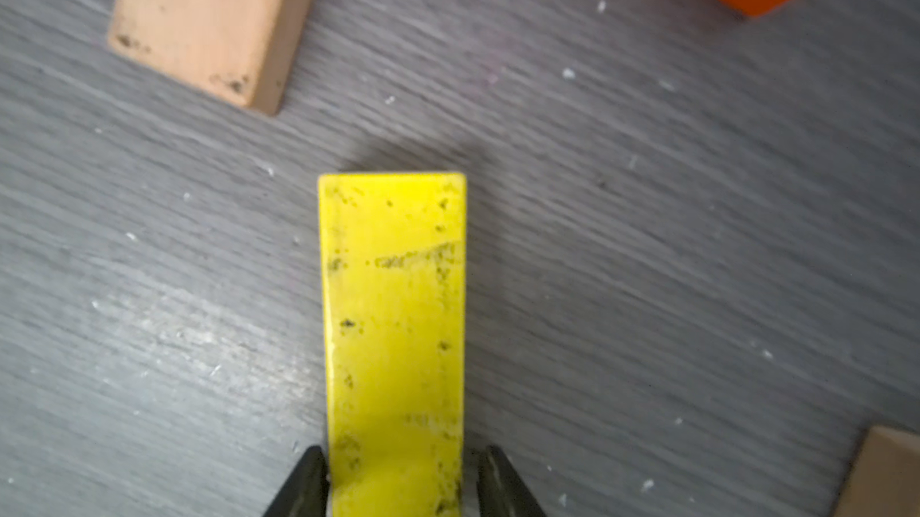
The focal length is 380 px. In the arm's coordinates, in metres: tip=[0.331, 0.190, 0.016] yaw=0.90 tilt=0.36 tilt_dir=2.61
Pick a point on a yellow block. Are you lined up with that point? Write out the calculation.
Yellow block: at (392, 315)
Where the gripper would land: (414, 463)
Error right in the picture ≈ -0.004 m
Error up in the picture ≈ 0.040 m
Picture right, in the arm's axes = (cos(yaw), sin(yaw)) = (cos(0.90), sin(0.90)) = (0.622, 0.783)
Picture up, in the arm's axes = (-sin(yaw), cos(yaw)) = (-0.783, 0.622)
Move = error right × picture right + error up × picture up = -0.004 × (0.622, 0.783) + 0.040 × (-0.783, 0.622) = (-0.034, 0.022) m
New position = tip + move = (0.331, 0.190) + (-0.034, 0.022) = (0.297, 0.212) m
Length of the move = √((-0.034)² + 0.022²) = 0.040 m
Lined up (within 0.02 m)? 0.040 ≥ 0.02, so no
